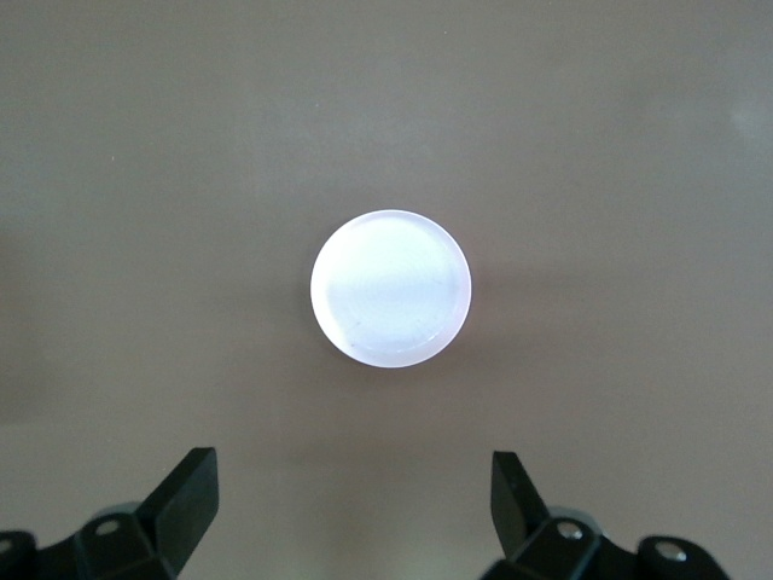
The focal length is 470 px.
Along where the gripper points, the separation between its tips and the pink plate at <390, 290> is 39.4 cm.
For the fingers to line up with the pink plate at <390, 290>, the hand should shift 1.6 cm to the right.
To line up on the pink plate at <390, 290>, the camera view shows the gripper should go up.
